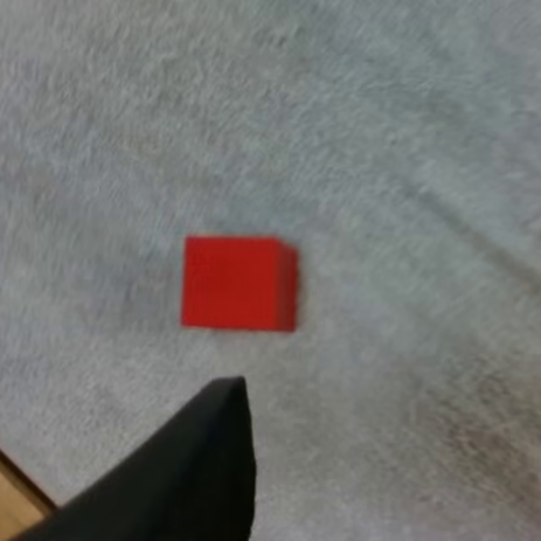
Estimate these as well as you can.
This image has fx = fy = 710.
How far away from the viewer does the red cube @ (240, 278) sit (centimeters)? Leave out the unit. 31
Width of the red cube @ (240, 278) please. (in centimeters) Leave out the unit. 5
